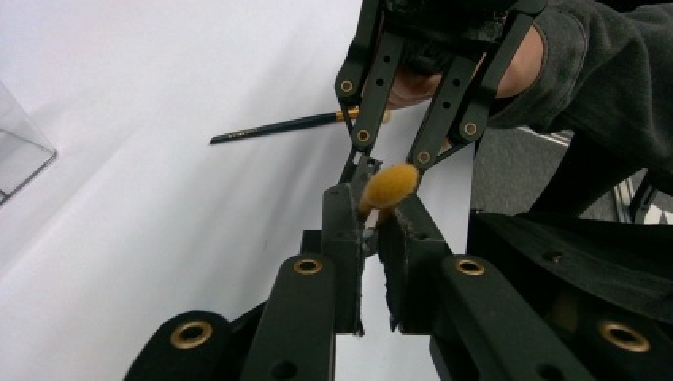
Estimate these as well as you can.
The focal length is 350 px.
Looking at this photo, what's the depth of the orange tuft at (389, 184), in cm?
8.3 cm
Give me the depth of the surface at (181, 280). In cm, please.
21.5 cm
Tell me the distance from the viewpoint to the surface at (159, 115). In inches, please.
11.0 in
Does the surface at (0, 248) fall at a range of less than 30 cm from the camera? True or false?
True
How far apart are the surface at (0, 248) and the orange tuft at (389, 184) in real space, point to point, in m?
0.251 m
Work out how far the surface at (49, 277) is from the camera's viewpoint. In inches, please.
8.0 in
